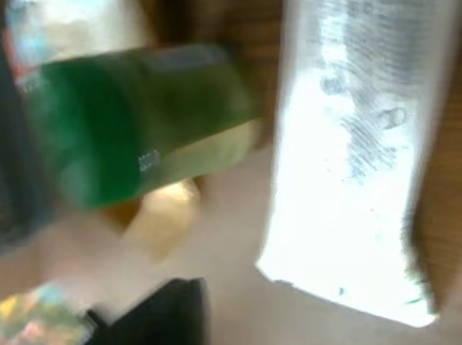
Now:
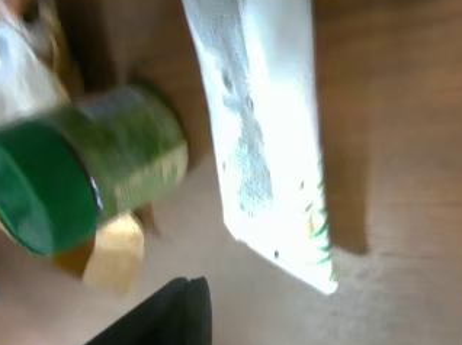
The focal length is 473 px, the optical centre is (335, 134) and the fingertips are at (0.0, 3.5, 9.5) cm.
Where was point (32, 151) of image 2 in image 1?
[90, 93]
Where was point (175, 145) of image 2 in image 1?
[240, 119]
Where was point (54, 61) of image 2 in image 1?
[148, 1]
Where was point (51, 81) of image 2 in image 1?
[137, 22]
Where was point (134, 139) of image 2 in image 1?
[196, 104]
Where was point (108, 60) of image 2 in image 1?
[193, 11]
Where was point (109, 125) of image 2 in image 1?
[172, 82]
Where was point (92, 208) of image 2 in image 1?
[136, 169]
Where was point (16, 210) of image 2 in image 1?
[67, 152]
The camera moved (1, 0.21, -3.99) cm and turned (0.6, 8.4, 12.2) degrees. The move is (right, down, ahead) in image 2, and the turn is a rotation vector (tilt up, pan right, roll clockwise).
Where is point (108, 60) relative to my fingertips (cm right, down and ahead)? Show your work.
In image 1: (193, 11)
Lens distortion: small
Corrected for the turn = (193, 11) rotated by (-0.6, -8.4, -12.2) degrees = (90, 51)
Shift in x = 90 - 108 = -18 px
Pixels from centre = 90 - 335 = -245 px
Depth = (focal length * move right - pixels from centre * move ahead) / shift = (473 * 1 - (-245) * (-3.99)) / (-18) = (473 - 977.55) / (-18) = -504.55 / (-18) = 28.0 cm
Right of the camera ~ -13.6 cm
Down from the camera ~ -4.5 cm
Offset = (right, down, depth) - fingertips = (-13.6, -4.5, 28.0) - (0.0, 3.5, 9.5) = (-13.6, -8.0, 18.5) cm
Between the fingers? no
